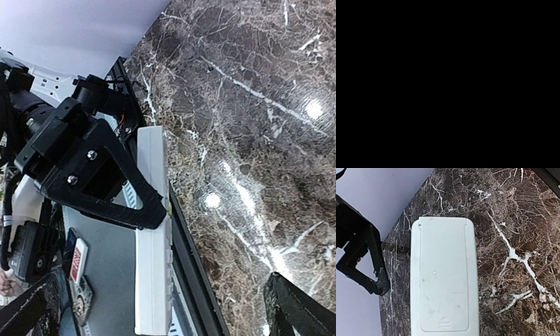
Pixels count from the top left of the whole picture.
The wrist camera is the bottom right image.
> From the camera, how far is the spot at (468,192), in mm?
369 mm
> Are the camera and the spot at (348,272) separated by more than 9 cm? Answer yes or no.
Yes
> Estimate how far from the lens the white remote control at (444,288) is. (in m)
0.083 m
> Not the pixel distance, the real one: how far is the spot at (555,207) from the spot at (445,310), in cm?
22.9 cm
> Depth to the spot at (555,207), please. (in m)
0.211 m
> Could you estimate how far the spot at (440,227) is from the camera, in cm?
9.2 cm
